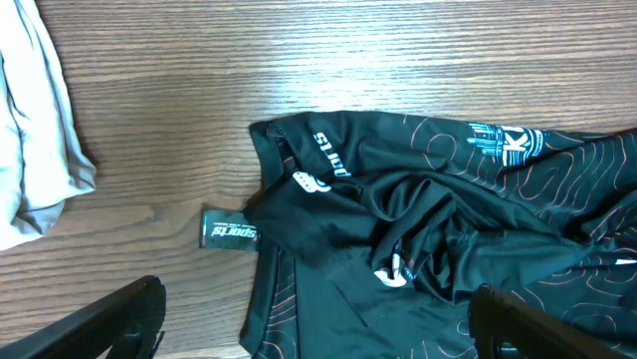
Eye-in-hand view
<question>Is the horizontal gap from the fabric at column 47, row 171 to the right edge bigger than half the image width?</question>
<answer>yes</answer>
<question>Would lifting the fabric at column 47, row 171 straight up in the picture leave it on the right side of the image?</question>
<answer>no</answer>
